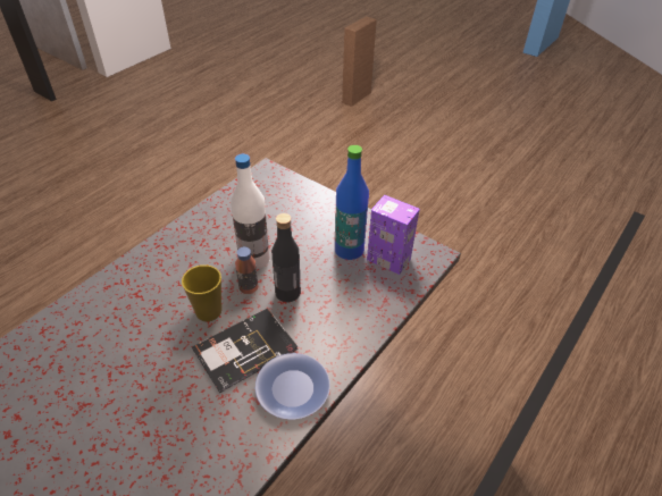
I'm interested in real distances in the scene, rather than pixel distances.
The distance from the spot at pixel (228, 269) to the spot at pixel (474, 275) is 1.35 metres.
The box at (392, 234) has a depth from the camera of 1.23 metres.
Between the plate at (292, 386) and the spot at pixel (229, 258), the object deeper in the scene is the spot at pixel (229, 258).
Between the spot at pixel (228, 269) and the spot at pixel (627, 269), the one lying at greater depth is the spot at pixel (627, 269).
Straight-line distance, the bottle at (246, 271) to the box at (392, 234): 0.34 metres.
